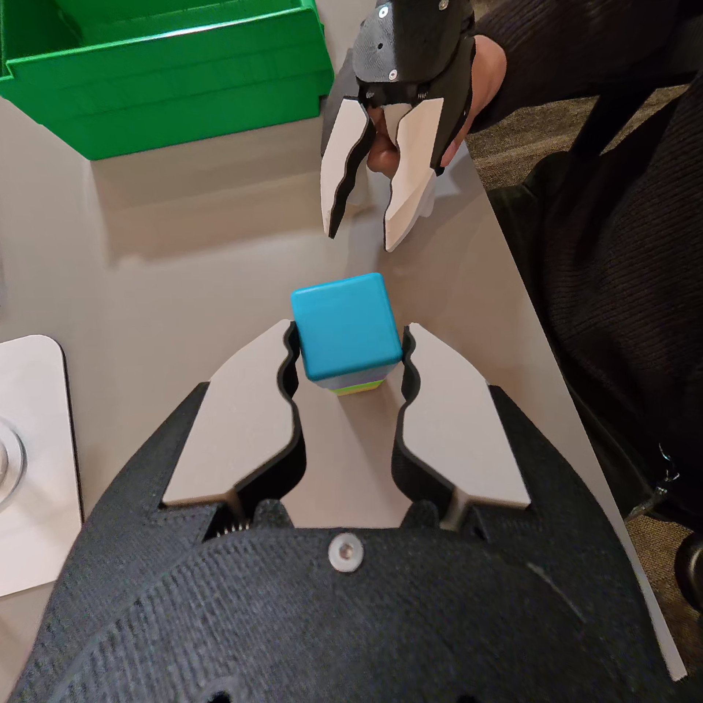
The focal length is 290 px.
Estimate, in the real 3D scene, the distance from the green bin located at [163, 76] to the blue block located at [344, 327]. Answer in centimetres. 31.5 centimetres
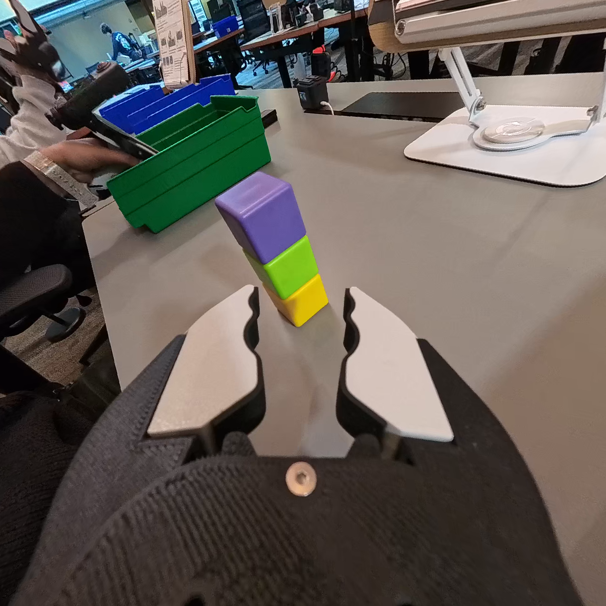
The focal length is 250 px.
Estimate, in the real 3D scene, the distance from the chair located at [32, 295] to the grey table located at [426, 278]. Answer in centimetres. 48.6 centimetres
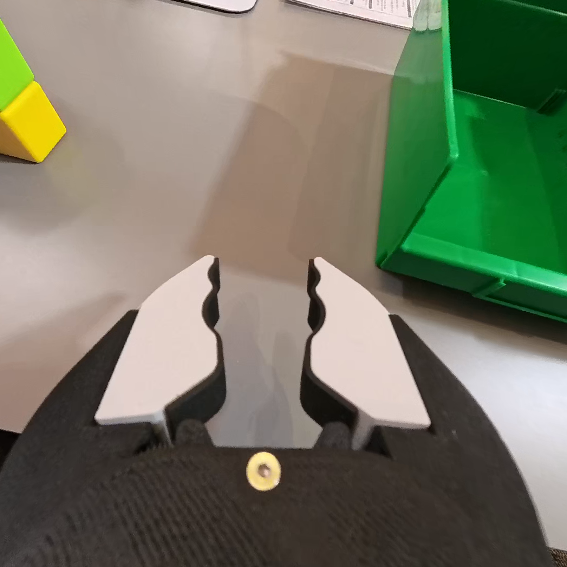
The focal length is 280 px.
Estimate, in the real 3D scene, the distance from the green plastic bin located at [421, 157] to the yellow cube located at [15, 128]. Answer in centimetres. 26.5 centimetres
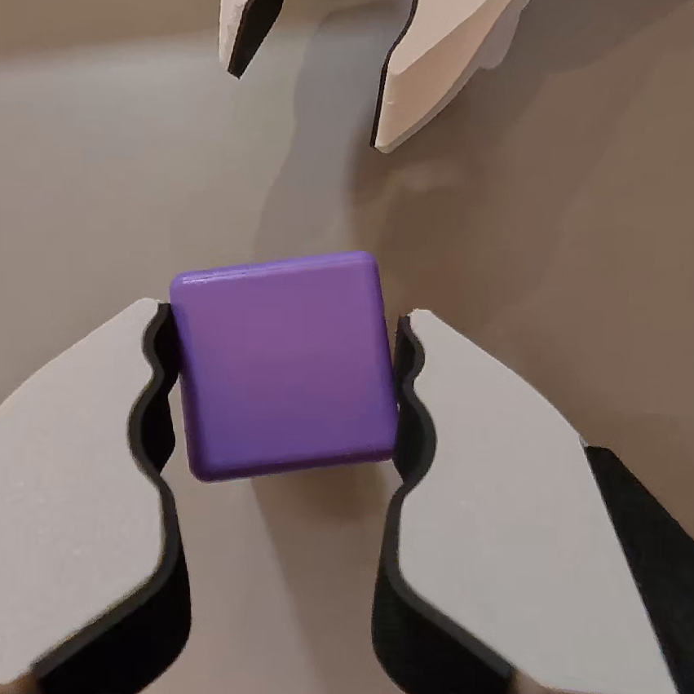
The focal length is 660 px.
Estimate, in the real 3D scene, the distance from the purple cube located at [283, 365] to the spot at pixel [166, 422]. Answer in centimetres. 2.7 centimetres
